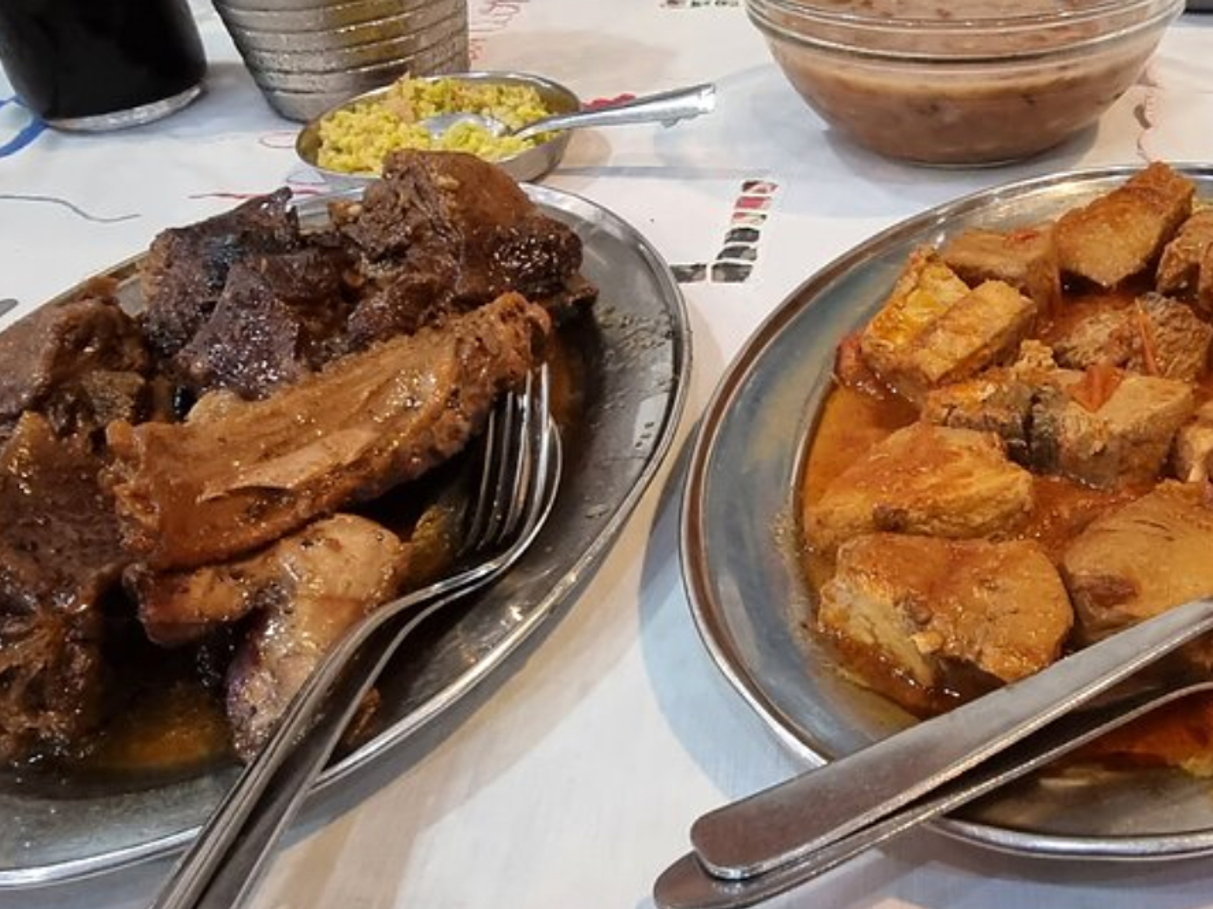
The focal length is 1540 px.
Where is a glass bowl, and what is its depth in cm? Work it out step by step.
Location: (983, 40)
Opposite edges: (760, 30), (1184, 4)
Size in pixels = sqrt((1184 - 760)**2 + (30 - 4)**2) = 425 px
Physical size ~ 15.8 cm
Distance from the camera = focal length * physical size / size in pixels = 1540 * 15.8 / 425 = 57.3 cm
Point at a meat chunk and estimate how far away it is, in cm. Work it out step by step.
Location: (318, 463)
Opposite edges: (126, 519), (545, 338)
Size in pixels = sqrt((545 - 126)**2 + (519 - 338)**2) = 456 px
Physical size ~ 11.9 cm
Distance from the camera = focal length * physical size / size in pixels = 1540 * 11.9 / 456 = 40.2 cm
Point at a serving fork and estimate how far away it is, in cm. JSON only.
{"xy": [1117, 660], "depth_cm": 32.1}
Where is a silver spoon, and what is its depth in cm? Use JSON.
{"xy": [1104, 719], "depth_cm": 31.8}
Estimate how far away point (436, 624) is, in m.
0.368
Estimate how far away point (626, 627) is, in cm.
39.2
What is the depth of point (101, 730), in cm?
35.0
